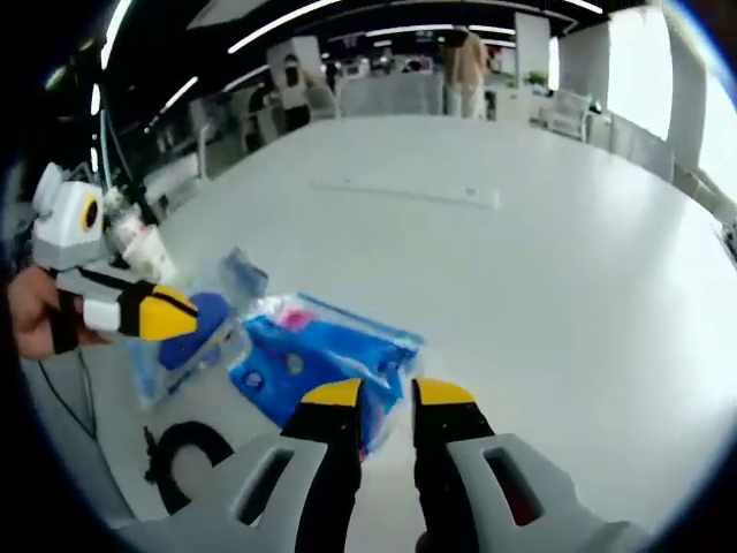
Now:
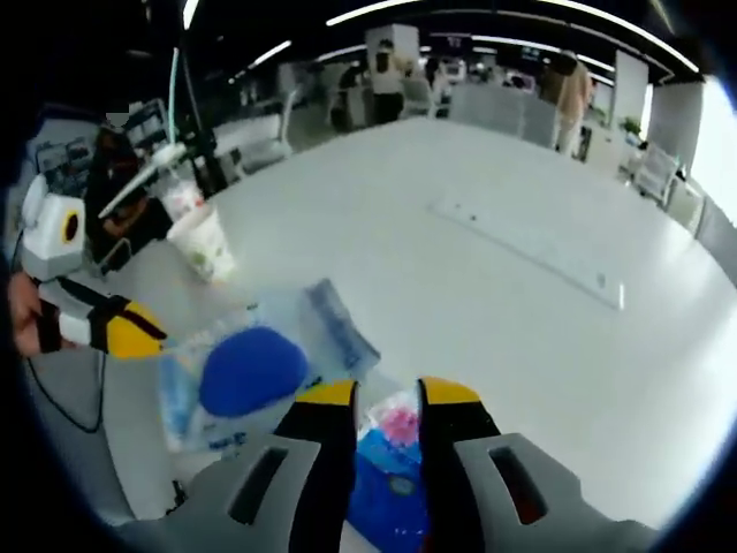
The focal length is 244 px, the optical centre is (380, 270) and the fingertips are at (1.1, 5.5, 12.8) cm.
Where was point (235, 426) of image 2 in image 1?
[185, 369]
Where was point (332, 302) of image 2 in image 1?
[238, 257]
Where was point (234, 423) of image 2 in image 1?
[184, 367]
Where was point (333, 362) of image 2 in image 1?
[243, 295]
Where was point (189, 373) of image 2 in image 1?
[152, 348]
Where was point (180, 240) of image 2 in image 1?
[131, 255]
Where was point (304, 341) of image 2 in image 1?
[225, 290]
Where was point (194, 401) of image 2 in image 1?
[156, 365]
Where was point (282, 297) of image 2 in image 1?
[207, 269]
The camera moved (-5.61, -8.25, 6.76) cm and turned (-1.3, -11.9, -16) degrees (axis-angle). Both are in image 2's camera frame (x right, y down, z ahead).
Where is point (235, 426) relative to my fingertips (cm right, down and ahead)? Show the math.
Same point in image 1: (185, 369)
Lens distortion: too large to triangulate
Depth ~ 13.7 cm
Right of the camera ~ -11.4 cm
Down from the camera ~ 12.3 cm
Offset = (right, down, depth) - fingertips = (-11.4, 12.3, 13.7) - (1.1, 5.5, 12.8) = (-12.5, 6.8, 0.9) cm
Between the fingers? no
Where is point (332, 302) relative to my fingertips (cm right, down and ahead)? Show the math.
Same point in image 1: (238, 257)
Lens distortion: too large to triangulate
Depth ~ 20.3 cm
Right of the camera = (x - centre x) * depth / focal length = (332 - 380) * 20.3 / 244 = -4.0 cm
Down from the camera = (y - centre y) * depth / focal length = (302 - 270) * 20.3 / 244 = 2.7 cm
Offset = (right, down, depth) - fingertips = (-4.0, 2.7, 20.3) - (1.1, 5.5, 12.8) = (-5.1, -2.8, 7.5) cm
Between the fingers? no
